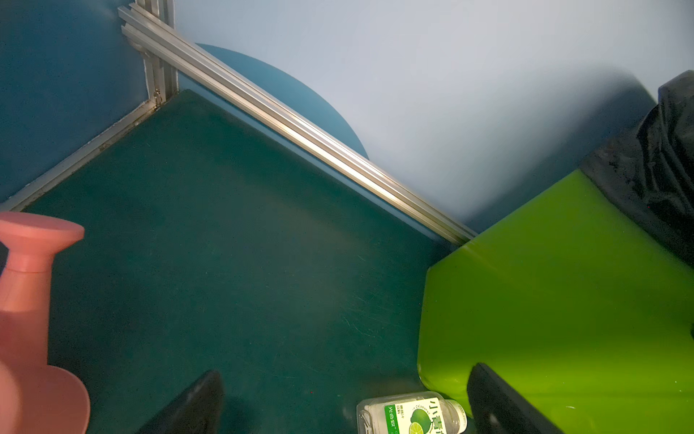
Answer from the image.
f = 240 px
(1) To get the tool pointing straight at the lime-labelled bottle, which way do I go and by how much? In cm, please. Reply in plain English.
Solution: To face the lime-labelled bottle head-on, the hand should translate 8.7 cm right and 23.2 cm down.
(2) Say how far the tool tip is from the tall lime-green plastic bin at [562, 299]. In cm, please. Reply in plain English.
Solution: The tall lime-green plastic bin sits 27.3 cm from the gripper's fingertips.
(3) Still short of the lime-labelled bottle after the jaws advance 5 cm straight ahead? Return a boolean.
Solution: true
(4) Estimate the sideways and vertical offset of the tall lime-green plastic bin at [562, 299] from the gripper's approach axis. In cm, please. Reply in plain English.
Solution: The sideways and vertical offset from the gripper's axis to the tall lime-green plastic bin at [562, 299] is 22.7 cm right and 7.7 cm down.
